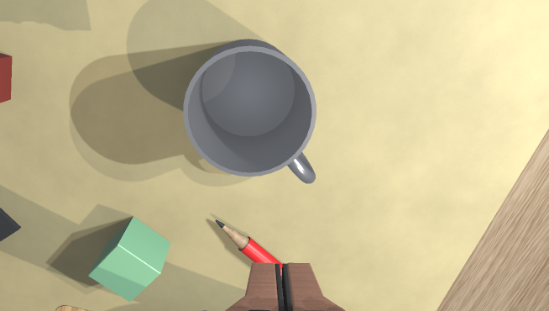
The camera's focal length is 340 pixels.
How far away from the viewer does the marker seen at (248, 246) sit? In inches, please. -> 13.0
How far away does the mug seen at (251, 111) sit from the point where this was shot? In inches, please. -> 11.6
depth of the cube seen at (131, 260)
In inches, please. -> 11.4
is the spot at (48, 218) nearer to camera compared to the spot at (526, 173)
Answer yes or no. -> Yes.
please estimate depth for the spot at (41, 135)
In inches, please. -> 11.4
Need depth of the spot at (210, 160) from the camera. In inches, please. -> 8.8
